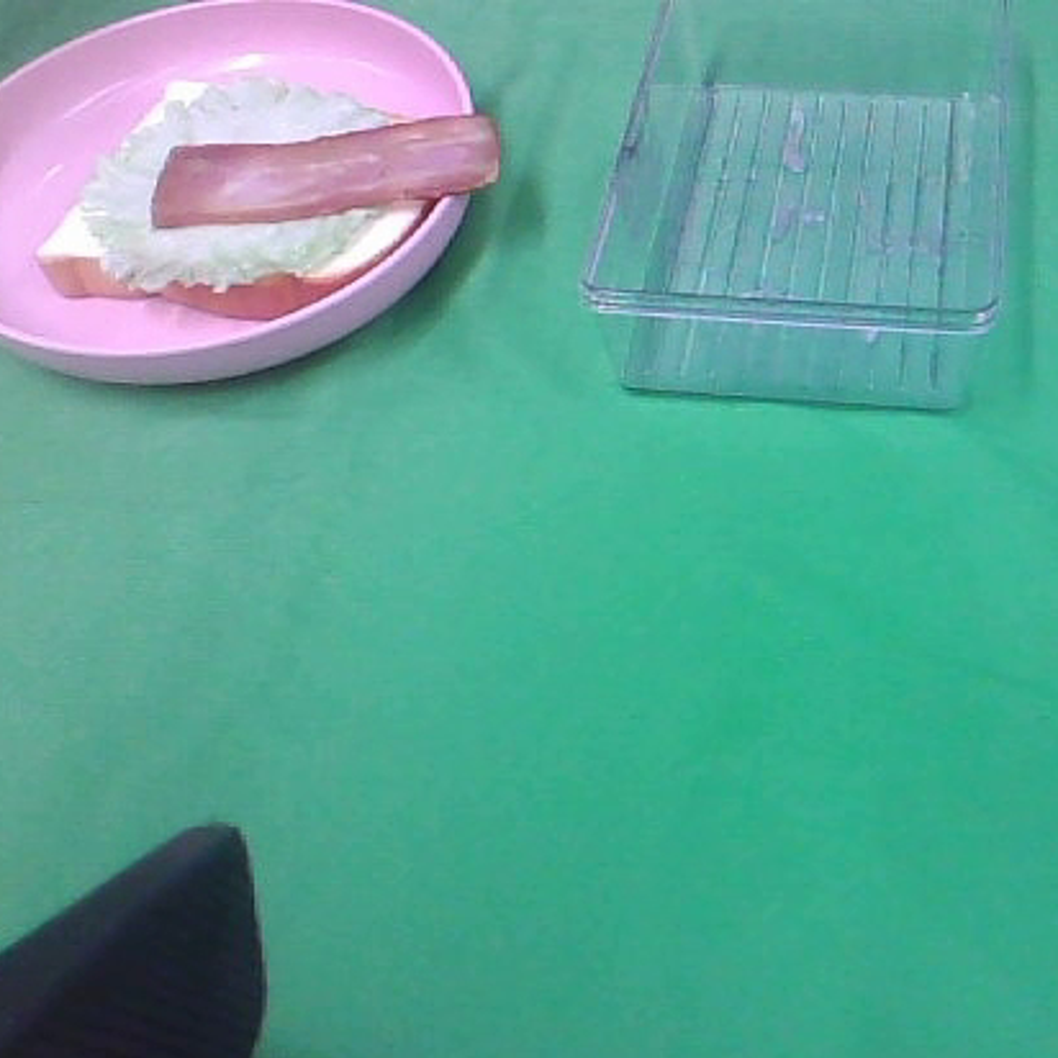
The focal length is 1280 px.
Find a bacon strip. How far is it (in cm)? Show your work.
Pixel: (417, 160)
Edges: (154, 192), (498, 152)
Size in pixels = √((498 - 154)² + (192 - 152)²) = 346 px
Real size ≈ 11.7 cm
Depth = focal length × real size / size in pixels = 1280 × 11.7 / 346 = 43.3 cm
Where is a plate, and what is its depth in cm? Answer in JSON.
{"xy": [16, 160], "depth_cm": 50.2}
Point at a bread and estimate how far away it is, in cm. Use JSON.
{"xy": [73, 268], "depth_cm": 45.0}
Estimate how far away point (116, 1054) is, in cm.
9.3
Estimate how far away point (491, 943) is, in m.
0.326
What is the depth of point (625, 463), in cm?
41.2
